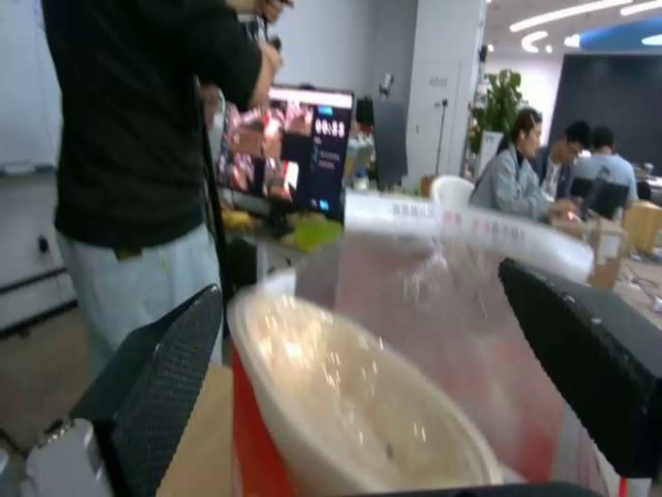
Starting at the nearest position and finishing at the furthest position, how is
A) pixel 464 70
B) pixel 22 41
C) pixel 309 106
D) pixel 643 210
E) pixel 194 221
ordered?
1. pixel 194 221
2. pixel 309 106
3. pixel 22 41
4. pixel 643 210
5. pixel 464 70

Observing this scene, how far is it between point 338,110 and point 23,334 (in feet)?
7.27

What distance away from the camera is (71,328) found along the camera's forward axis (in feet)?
7.05

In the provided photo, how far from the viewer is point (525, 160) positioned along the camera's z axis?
7.151ft

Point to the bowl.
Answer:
[331, 400]

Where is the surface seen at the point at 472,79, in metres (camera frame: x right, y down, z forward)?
(1.875, -1.737, 4.452)

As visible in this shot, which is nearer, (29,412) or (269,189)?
(269,189)

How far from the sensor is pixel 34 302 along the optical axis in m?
2.17

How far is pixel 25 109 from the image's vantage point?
1.90m

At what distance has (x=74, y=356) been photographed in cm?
194.4

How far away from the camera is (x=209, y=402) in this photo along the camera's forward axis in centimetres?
55.8

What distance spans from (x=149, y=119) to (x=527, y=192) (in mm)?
2147

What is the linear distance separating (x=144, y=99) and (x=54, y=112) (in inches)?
73.32

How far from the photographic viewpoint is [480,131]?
14.878ft

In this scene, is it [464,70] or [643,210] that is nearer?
[643,210]

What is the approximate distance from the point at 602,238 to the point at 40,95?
10.396 ft

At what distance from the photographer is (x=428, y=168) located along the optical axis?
4.79m

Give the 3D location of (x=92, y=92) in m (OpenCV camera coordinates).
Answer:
(-0.465, -0.236, 0.650)
